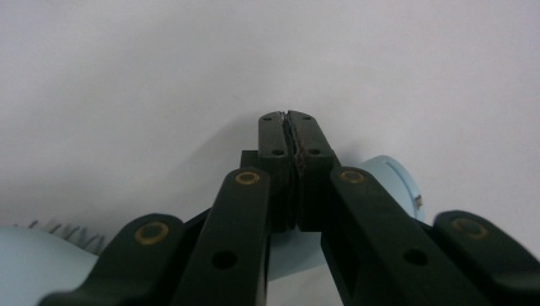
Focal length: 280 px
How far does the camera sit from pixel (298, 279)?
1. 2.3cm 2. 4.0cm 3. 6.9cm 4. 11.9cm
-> 4
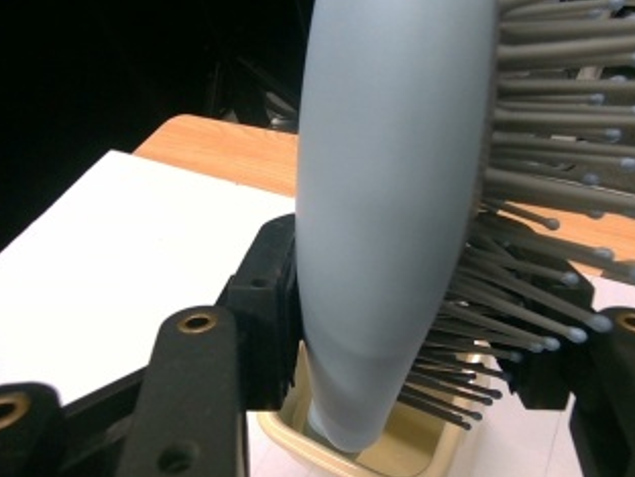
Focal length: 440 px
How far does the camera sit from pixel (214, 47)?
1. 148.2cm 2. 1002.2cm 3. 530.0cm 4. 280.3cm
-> 1
